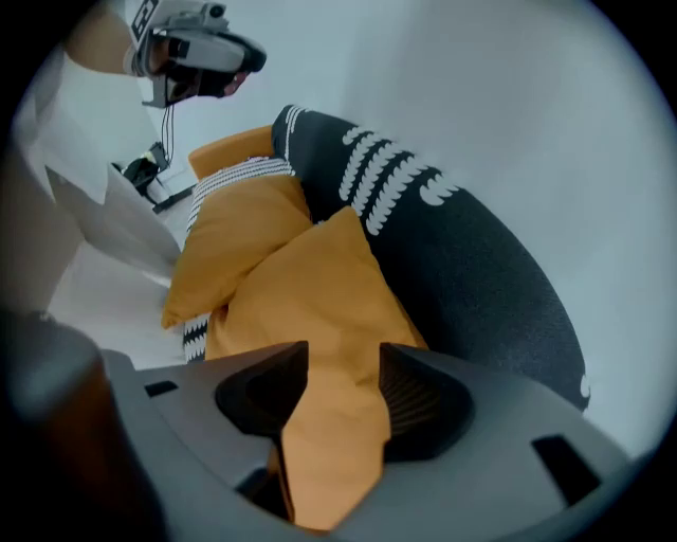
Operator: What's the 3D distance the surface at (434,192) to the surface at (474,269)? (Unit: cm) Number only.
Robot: 13.0
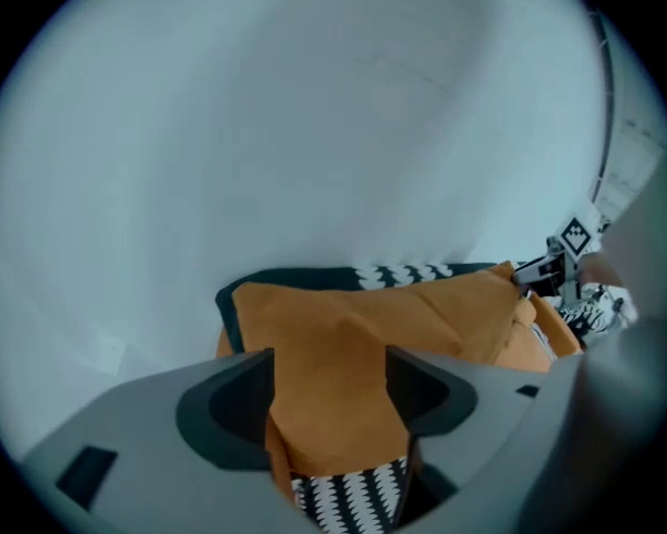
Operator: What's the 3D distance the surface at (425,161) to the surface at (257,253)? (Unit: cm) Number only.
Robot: 28.2
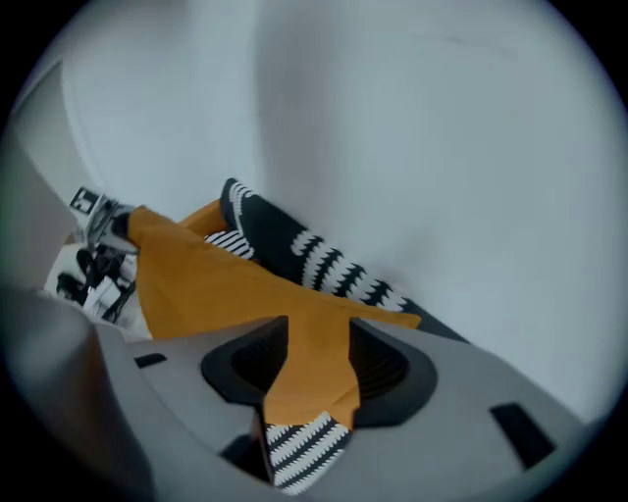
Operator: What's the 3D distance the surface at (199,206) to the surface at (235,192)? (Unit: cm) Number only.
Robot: 60.3
